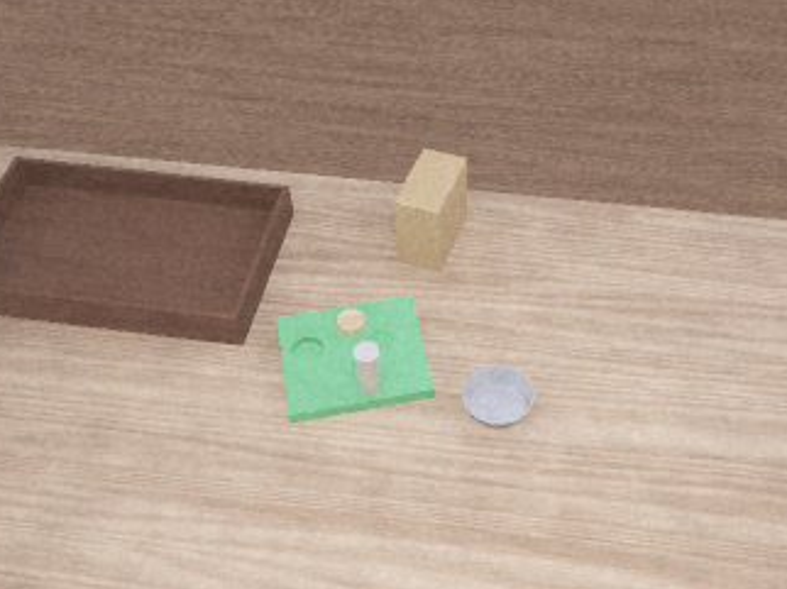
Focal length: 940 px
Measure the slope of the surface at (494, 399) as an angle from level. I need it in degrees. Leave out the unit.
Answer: 0
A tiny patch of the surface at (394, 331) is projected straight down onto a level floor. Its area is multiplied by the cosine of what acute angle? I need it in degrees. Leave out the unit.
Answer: 4
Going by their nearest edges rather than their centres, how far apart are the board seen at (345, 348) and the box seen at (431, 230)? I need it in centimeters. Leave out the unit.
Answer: 5
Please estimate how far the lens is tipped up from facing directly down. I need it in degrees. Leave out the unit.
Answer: 41
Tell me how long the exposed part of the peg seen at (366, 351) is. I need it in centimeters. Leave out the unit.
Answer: 6
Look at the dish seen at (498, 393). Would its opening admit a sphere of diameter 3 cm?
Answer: Yes
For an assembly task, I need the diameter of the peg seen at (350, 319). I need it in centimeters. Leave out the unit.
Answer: 3
